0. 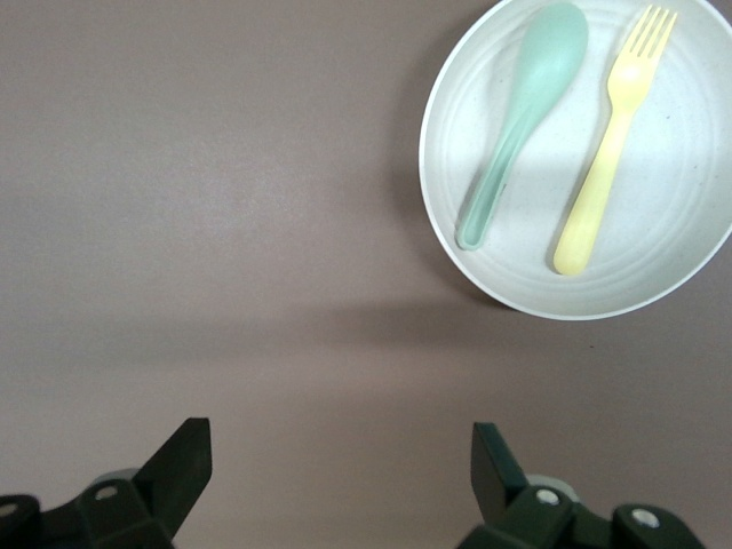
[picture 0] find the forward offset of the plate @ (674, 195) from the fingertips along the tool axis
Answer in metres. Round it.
0.13
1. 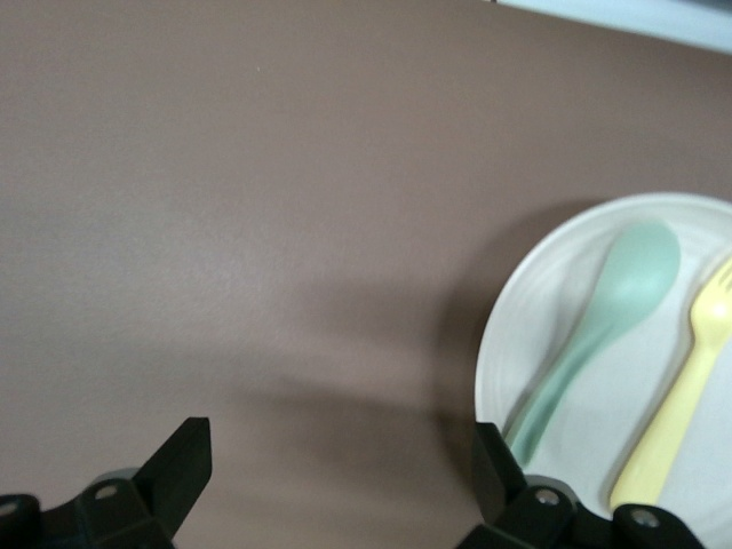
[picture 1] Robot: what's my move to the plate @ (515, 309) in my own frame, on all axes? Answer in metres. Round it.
0.09 to the right, 0.04 up, 0.08 forward
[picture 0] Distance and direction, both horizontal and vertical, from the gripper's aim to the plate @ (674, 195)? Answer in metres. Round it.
0.21 to the right, 0.11 up
